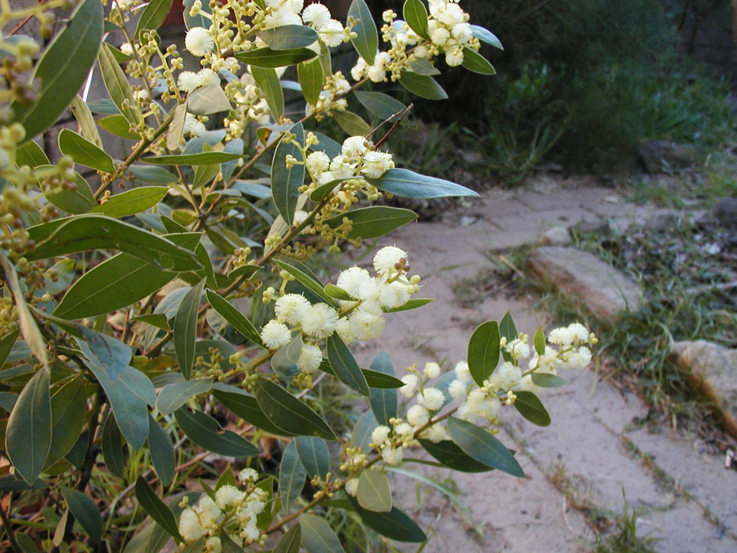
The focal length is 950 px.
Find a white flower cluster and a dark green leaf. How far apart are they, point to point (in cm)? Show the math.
White flower cluster: pixel (349, 313), depth ~ 47.1 cm
Dark green leaf: pixel (109, 239), depth ~ 39.1 cm
Difference in the image plane ~ 10.3 cm
Depth difference = 47.1 - 39.1 = 8.0 cm
Total distance = sqrt(difference in the image plane**2 + depth difference**2) = sqrt(10.3**2 + 8.0**2) = 13.0 cm
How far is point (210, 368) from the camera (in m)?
0.522
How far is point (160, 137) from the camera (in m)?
0.550
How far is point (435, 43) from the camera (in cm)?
59.1
